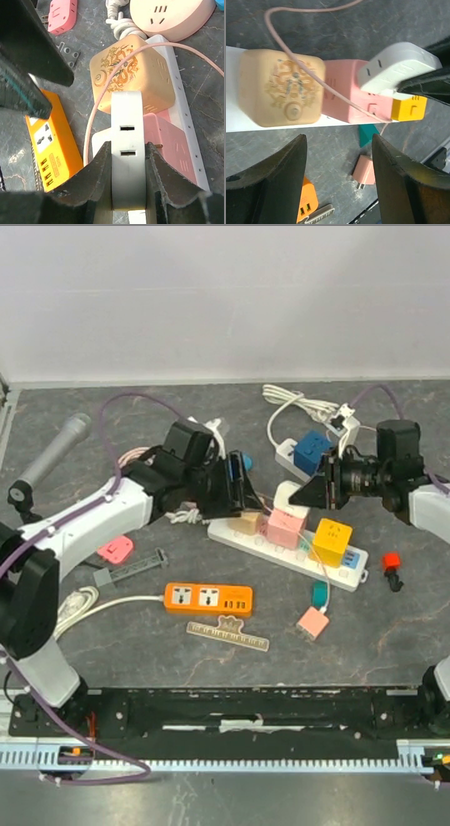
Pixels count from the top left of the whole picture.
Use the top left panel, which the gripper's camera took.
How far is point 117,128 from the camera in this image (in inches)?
4.91

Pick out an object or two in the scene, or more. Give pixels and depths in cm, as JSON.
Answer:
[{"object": "pink cube adapter", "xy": [175, 143], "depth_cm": 19.4}, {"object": "long white power strip", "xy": [181, 105], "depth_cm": 23.9}]

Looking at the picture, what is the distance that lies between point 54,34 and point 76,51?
85mm

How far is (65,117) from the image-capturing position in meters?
0.38

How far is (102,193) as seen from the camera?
87 mm

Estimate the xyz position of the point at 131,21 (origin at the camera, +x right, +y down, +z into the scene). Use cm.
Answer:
(2.4, -11.1, 30.8)

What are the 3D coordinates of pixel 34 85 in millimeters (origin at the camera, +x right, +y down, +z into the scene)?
(-49, -17, 165)

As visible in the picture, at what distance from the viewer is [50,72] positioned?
216mm

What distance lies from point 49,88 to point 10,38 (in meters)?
0.22

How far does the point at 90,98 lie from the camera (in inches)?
14.10

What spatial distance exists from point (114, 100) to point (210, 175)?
15.0cm

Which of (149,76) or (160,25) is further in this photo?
(160,25)

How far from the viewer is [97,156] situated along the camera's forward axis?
11.9cm

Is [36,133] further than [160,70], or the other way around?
[36,133]

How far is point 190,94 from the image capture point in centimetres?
26.2

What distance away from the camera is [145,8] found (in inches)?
11.45

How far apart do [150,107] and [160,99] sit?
1.3 cm

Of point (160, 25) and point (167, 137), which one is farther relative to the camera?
point (160, 25)
